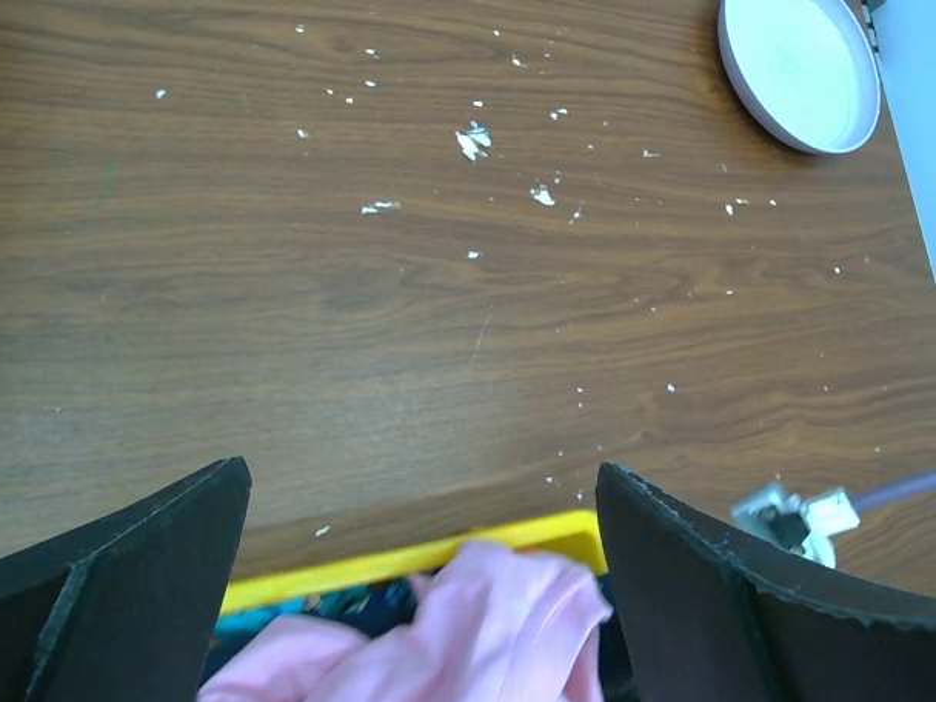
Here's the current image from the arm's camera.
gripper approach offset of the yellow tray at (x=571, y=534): 8.0 centimeters
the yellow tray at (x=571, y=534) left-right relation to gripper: right
